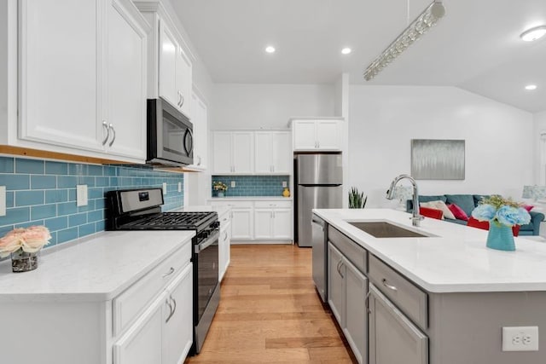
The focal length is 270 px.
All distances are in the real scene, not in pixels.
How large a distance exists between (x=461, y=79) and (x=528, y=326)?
561cm

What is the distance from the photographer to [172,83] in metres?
1.99

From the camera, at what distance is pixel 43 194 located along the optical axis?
1264mm

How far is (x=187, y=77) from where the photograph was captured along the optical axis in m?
2.36

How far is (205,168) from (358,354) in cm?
238

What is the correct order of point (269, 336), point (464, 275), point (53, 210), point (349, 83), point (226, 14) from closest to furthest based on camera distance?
point (464, 275)
point (53, 210)
point (269, 336)
point (226, 14)
point (349, 83)

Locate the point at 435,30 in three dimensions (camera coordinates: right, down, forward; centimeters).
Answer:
(212, -198, 347)

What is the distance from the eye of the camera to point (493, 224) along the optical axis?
126 centimetres

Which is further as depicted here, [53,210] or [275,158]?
[275,158]

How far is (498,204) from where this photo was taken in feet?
4.08

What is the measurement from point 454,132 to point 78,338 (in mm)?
6640

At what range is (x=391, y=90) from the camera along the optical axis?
18.1ft

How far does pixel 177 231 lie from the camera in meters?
1.70

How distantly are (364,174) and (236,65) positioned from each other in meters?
3.25

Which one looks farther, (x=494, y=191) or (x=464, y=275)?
(x=494, y=191)

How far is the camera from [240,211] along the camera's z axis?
15.8 feet

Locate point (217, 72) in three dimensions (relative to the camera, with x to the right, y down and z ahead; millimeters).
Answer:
(-1019, -1992, 4852)

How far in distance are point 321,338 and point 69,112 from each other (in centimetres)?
209

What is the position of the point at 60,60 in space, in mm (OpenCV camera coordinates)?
(-803, -462, 1007)

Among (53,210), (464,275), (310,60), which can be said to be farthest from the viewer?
(310,60)

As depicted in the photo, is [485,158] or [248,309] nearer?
[248,309]

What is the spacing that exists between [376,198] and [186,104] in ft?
14.4

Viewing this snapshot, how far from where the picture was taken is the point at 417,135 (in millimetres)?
5516
